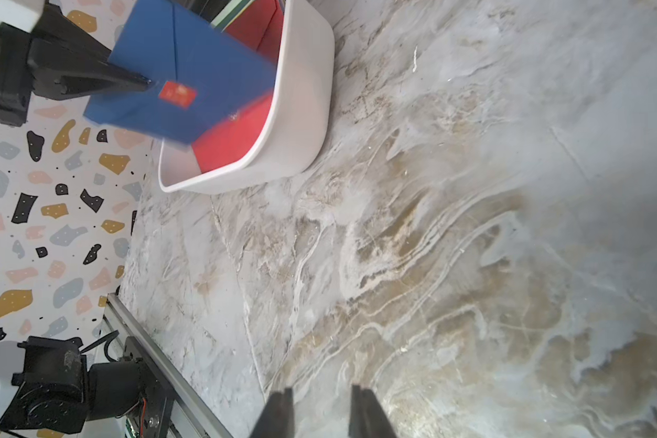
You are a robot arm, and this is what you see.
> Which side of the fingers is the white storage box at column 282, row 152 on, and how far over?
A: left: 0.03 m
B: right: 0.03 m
A
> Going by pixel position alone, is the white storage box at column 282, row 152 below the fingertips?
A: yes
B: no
B
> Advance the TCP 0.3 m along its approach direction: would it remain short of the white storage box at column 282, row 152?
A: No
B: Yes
A
